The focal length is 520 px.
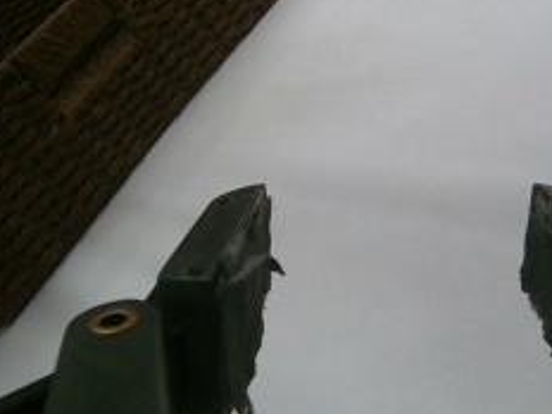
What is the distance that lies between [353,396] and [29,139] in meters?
0.290

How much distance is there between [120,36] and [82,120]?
0.069 meters

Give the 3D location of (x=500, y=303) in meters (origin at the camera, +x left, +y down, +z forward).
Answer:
(-0.094, 0.041, 0.206)

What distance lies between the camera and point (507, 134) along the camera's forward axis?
0.827 feet

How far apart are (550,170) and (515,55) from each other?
8.9cm

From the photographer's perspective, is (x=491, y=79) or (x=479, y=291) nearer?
(x=479, y=291)

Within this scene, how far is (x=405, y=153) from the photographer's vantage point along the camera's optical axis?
285mm

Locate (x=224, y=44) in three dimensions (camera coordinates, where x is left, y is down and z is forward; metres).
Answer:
(0.043, -0.144, 0.465)

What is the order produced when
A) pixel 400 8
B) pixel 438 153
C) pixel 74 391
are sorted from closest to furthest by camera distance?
pixel 74 391 → pixel 438 153 → pixel 400 8

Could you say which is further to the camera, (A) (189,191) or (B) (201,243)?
(A) (189,191)

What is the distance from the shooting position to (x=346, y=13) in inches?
16.15

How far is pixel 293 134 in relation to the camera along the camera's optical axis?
0.354 m

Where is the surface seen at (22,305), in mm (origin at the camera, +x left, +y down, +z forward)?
(181, 71, 407)

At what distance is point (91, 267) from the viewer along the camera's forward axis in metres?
0.395

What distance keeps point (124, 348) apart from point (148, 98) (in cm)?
39.0

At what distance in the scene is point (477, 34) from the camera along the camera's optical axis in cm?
30.9

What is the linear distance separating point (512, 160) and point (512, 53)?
8.1 cm

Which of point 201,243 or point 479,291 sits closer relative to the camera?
point 201,243

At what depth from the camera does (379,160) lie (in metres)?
0.294

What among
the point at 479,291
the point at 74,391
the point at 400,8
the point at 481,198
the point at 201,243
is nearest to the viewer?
the point at 74,391

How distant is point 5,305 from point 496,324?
34.2 centimetres

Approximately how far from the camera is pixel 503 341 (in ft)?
0.646

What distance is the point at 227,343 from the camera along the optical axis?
0.078 m
